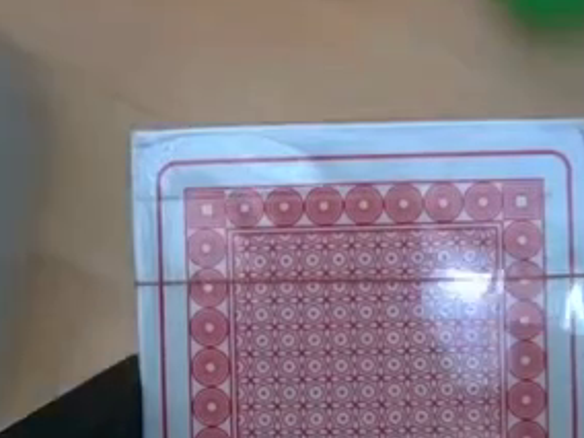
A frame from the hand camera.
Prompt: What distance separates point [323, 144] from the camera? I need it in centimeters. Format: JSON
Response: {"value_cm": 9}

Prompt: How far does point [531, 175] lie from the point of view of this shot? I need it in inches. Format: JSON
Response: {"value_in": 4}

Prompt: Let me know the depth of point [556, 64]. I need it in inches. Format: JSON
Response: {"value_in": 6}

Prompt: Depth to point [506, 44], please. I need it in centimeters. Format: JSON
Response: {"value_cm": 16}

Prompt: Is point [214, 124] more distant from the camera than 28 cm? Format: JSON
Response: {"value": false}

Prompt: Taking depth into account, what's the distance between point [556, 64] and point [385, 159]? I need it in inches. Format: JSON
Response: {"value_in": 3}

